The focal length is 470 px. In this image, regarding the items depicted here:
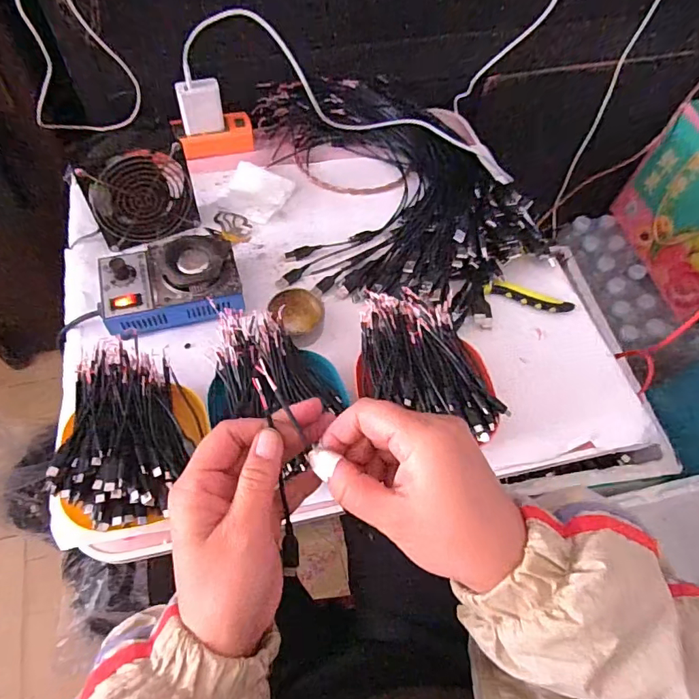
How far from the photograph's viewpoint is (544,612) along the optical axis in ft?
0.721

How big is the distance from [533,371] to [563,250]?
2.003 ft

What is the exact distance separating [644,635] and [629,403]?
0.359 m

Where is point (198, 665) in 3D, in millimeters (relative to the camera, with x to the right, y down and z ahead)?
(-74, 155, 212)

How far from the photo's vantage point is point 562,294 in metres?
0.600

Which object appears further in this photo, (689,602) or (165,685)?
(689,602)

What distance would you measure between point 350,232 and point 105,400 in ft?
1.231

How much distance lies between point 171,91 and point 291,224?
229mm

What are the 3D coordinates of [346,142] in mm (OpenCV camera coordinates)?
(-7, -292, 721)

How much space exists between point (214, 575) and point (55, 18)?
661 millimetres

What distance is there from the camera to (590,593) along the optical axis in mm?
214

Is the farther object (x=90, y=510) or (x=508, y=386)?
(x=508, y=386)

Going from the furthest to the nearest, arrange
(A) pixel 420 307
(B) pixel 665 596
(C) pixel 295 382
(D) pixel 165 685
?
(A) pixel 420 307 > (C) pixel 295 382 > (B) pixel 665 596 > (D) pixel 165 685

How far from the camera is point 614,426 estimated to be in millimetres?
510

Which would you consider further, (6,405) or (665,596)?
(6,405)

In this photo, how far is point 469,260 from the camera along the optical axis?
1.875ft

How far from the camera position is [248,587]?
8.70 inches

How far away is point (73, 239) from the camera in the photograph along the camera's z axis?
605 mm

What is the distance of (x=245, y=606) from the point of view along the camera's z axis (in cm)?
21.9

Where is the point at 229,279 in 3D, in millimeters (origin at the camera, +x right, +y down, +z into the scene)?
(-135, -75, 530)

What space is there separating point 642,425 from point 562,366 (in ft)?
0.326

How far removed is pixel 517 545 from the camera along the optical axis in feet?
0.753

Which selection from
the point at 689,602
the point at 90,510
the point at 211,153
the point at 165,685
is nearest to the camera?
the point at 165,685
